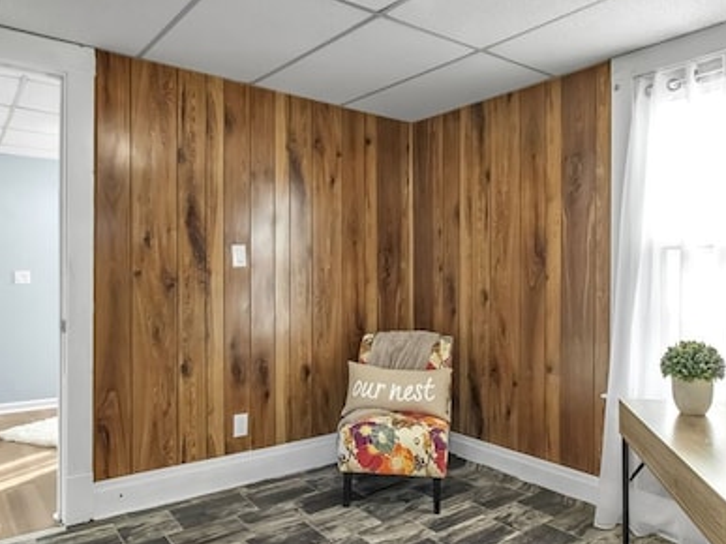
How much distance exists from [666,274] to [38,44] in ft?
10.5

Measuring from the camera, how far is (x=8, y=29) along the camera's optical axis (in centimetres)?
272

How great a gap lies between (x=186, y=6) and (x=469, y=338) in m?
2.50

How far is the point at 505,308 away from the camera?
11.4ft

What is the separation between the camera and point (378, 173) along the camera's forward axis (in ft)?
13.3

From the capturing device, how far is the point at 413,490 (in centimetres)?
318

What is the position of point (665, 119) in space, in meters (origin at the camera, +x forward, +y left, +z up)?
(2.64, -1.44, 0.73)

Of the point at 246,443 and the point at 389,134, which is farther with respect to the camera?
the point at 389,134

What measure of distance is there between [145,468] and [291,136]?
2134mm

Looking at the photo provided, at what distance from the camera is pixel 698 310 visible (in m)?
2.49

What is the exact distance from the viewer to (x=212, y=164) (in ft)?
10.9

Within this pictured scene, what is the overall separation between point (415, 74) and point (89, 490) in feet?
9.15

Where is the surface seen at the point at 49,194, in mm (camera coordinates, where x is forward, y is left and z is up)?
(5645, 3024, 745)

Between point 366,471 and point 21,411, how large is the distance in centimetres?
392

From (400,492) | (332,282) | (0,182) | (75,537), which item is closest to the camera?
(75,537)

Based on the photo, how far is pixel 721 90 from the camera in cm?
245

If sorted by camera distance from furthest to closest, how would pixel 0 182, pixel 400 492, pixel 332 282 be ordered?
1. pixel 0 182
2. pixel 332 282
3. pixel 400 492

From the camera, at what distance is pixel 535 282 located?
3304 mm

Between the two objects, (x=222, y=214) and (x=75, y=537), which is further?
(x=222, y=214)

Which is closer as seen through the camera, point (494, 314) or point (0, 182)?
point (494, 314)

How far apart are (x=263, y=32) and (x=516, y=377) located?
2371mm

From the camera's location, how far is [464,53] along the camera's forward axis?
2.88m

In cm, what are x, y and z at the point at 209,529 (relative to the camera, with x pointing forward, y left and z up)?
(274, 74, -126)
